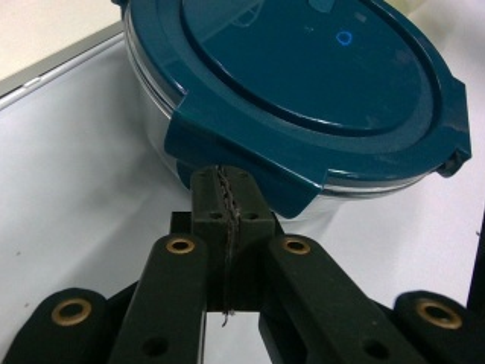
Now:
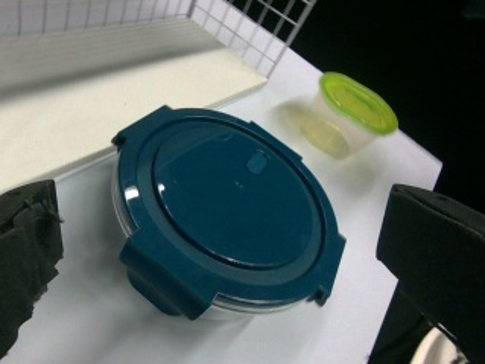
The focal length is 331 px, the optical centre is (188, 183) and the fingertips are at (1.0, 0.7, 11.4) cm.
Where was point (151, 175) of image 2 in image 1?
[182, 24]
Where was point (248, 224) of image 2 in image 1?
[336, 79]
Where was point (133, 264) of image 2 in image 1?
[184, 151]
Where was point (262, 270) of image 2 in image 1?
[372, 134]
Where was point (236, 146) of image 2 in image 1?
out of view
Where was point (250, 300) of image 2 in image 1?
[372, 176]
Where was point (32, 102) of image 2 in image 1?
out of view
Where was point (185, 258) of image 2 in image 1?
[263, 126]
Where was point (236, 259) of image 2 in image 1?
[335, 122]
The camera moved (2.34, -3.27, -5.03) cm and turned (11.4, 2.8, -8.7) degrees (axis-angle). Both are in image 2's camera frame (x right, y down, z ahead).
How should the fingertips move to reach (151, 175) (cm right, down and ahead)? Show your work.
Same point in image 1: (182, 24)
Lens distortion: small
Without the rotation = (182, 24) rotated by (-11.4, -2.8, 8.7) degrees = (184, 98)
Disparity in y = 98 - 175 = -77 px
Pixels from centre = 98 - 183 = -85 px
Depth = (focal length × move down - pixels from centre × move ahead) / disparity = (331 × (-3.27) - (-85) × (-5.03)) / (-77) = (-1082.37 - 427.55) / (-77) = -1509.92 / (-77) = 19.6 cm
Right of the camera = (x - centre x) × depth / focal length = (151 - 188) × 19.6 / 331 = -2.2 cm
Down from the camera = (y - centre y) × depth / focal length = (175 - 183) × 19.6 / 331 = -0.5 cm
Offset = (right, down, depth) - fingertips = (-2.2, -0.5, 19.6) - (1.0, 0.7, 11.4) = (-3.2, -1.2, 8.2) cm
Between the fingers? no
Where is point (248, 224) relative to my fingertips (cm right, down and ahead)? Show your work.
Same point in image 1: (336, 79)
Lens distortion: small
Without the rotation = (336, 79) rotated by (-11.4, -2.8, 8.7) degrees = (321, 170)
Disparity in x = 321 - 248 = 73 px
Pixels from centre = 321 - 188 = 133 px
Depth = (focal length × move right - pixels from centre × move ahead) / disparity = (331 × 2.34 - 133 × (-5.03)) / 73 = (774.54 - (-668.99)) / 73 = 1443.53 / 73 = 19.8 cm
Right of the camera = (x - centre x) × depth / focal length = (248 - 188) × 19.8 / 331 = 3.6 cm
Down from the camera = (y - centre y) × depth / focal length = (224 - 183) × 19.8 / 331 = 2.5 cm
Offset = (right, down, depth) - fingertips = (3.6, 2.5, 19.8) - (1.0, 0.7, 11.4) = (2.6, 1.8, 8.4) cm
Between the fingers? no
